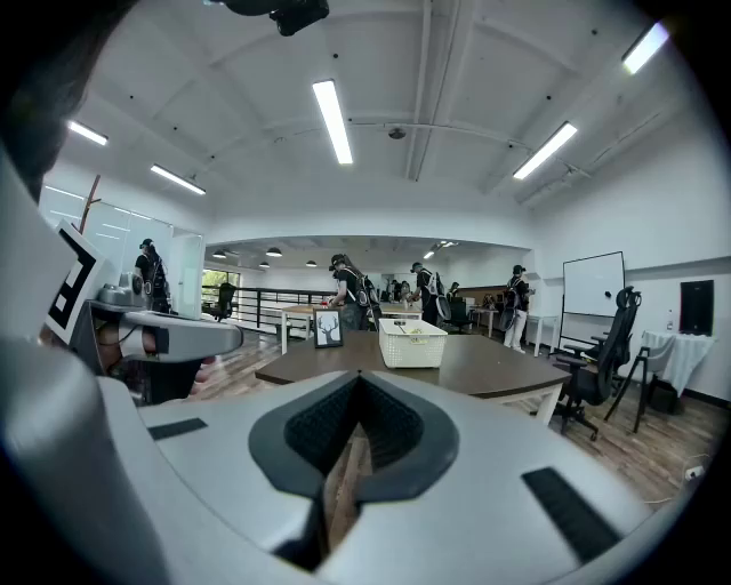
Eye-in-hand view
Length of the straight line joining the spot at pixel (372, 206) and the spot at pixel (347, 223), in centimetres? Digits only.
61.3
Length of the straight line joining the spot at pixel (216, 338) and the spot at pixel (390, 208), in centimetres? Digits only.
356.5
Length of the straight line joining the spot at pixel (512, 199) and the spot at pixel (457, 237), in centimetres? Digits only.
179.6
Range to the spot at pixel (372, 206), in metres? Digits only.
3.262
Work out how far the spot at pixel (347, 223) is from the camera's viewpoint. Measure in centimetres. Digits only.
330.7
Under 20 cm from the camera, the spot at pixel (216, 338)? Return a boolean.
True
